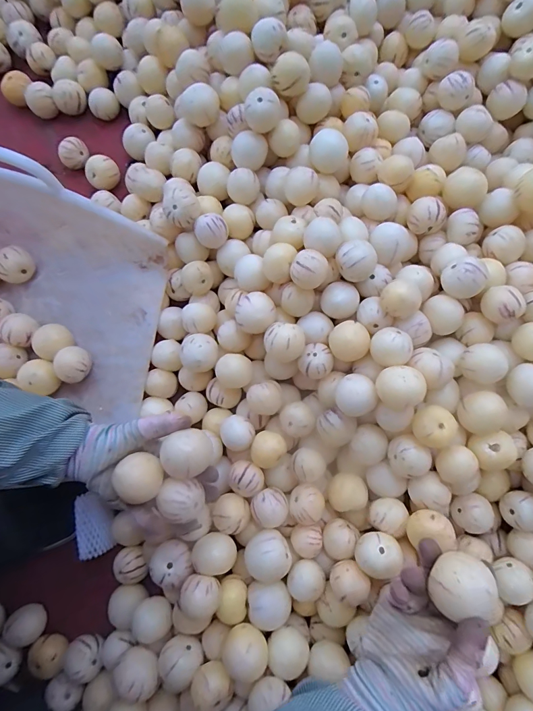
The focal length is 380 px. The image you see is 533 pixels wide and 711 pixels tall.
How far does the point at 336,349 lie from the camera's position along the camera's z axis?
0.482 metres

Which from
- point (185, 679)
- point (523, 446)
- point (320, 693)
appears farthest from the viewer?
point (523, 446)

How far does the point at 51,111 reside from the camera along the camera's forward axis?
69.5cm

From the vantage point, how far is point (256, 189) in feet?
1.825

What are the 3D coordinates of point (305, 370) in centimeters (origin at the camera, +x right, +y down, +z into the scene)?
(5.0, 2.0, 48.8)

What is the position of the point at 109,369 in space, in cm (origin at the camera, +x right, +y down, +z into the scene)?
(-22.6, 2.0, 54.3)

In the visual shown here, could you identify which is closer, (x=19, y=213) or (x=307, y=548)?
(x=307, y=548)

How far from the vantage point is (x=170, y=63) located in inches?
23.72

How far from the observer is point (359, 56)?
0.545 metres

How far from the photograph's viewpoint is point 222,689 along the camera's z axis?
41.1 centimetres

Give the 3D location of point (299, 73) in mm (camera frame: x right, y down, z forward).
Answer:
(45, -378, 506)

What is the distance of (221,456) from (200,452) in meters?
0.113

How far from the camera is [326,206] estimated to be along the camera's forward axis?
49.4cm

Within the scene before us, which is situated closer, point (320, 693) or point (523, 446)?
point (320, 693)

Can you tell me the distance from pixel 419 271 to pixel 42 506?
596 mm

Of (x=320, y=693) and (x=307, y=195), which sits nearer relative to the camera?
(x=320, y=693)

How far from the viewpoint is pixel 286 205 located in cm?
55.3

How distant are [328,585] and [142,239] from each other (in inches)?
20.71

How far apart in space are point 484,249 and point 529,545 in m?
0.380

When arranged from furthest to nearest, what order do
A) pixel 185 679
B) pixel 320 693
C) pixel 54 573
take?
pixel 54 573
pixel 185 679
pixel 320 693

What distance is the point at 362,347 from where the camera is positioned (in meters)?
0.471

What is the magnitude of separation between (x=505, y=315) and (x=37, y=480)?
21.56 inches

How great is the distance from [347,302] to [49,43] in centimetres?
74.7
